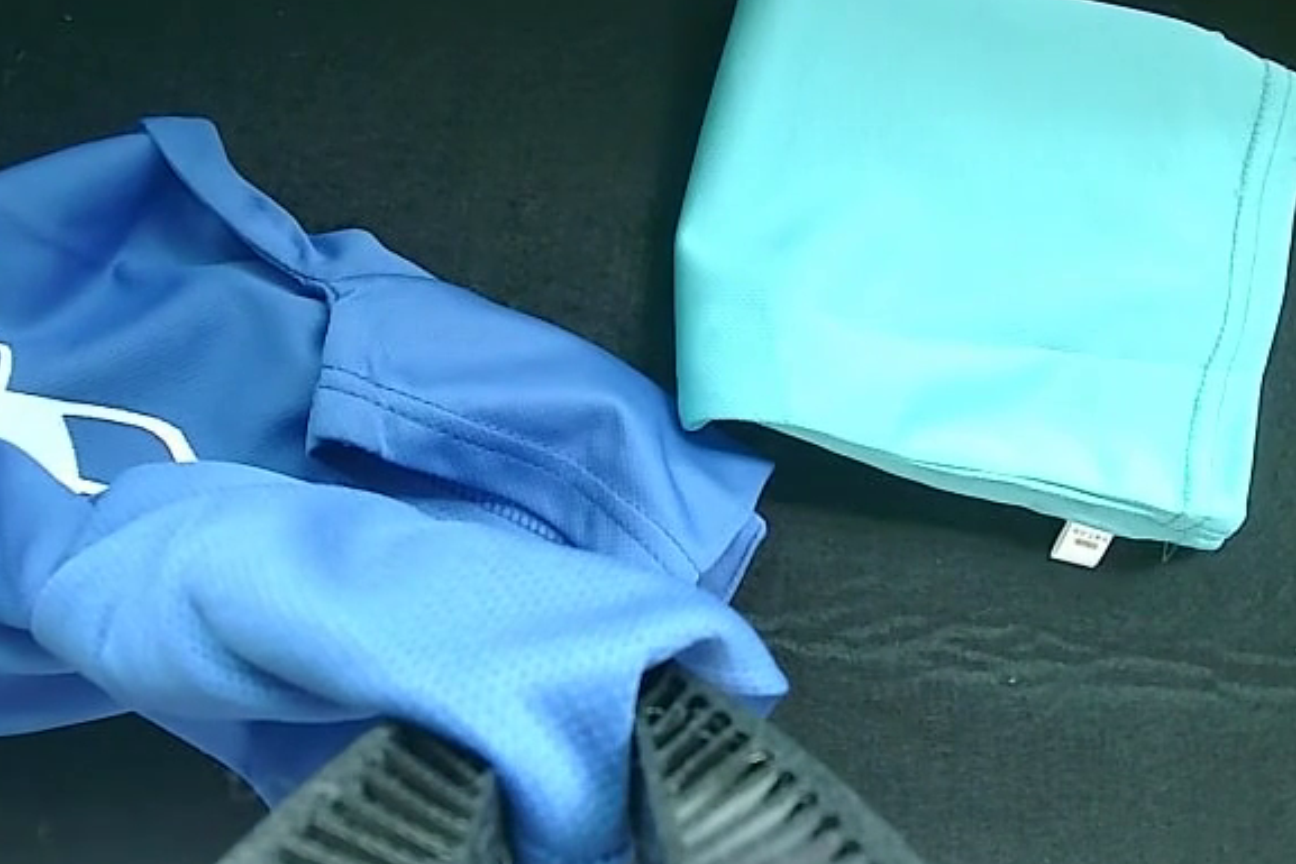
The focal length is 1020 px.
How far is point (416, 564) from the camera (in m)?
0.123
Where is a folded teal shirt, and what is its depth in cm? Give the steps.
Position in the image: (993, 259)
Endpoints: (689, 173), (1281, 307)
Apparent size = √((1281 - 689)² + (307 - 173)²) = 607 px
Physical size ≈ 17.3 cm
Distance = focal length × physical size / apparent size = 1020 × 17.3 / 607 = 29.1 cm
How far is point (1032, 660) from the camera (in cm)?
29.4
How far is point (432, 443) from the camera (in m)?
0.249
